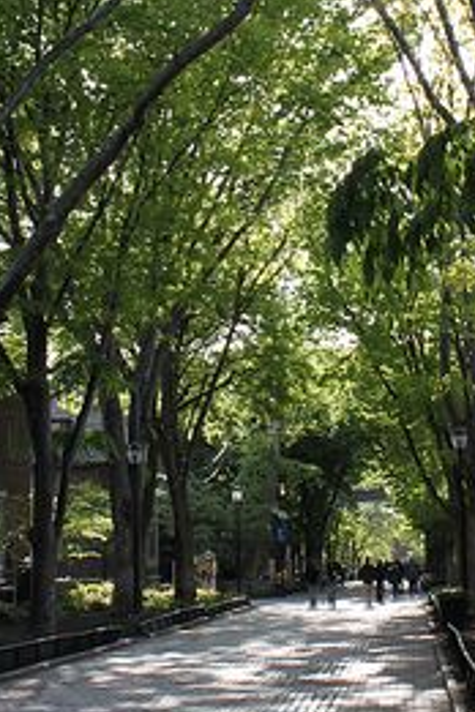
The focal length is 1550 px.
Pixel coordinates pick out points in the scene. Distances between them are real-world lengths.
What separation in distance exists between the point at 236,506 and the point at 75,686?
157 feet

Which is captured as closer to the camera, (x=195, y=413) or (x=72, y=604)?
(x=72, y=604)

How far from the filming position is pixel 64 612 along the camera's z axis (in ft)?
121

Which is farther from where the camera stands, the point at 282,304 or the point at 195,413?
the point at 195,413

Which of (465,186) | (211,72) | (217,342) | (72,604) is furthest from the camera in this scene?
(217,342)

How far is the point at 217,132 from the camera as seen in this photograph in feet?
102

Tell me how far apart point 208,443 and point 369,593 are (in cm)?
1184

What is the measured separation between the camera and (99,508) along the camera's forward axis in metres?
58.2

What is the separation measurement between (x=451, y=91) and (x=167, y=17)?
15.6 feet

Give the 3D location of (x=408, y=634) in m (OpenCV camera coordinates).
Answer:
(4.08, 6.64, 37.76)

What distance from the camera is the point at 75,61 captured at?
2506 centimetres

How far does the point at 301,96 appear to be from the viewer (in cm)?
3024

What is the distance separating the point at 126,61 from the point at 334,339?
936 inches

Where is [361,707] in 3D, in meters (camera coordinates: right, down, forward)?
(1.51, 4.26, 19.21)

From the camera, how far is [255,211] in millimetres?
33677

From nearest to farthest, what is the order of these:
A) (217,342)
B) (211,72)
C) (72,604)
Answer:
(211,72), (72,604), (217,342)

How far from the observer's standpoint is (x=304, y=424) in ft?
241

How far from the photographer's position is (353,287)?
33.6 meters

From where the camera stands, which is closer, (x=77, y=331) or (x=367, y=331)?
(x=77, y=331)

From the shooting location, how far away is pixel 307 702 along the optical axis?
64.9 feet

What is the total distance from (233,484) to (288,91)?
146ft

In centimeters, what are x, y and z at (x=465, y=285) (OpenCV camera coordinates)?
(283, -88, 1928)

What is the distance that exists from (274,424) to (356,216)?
58.2 m
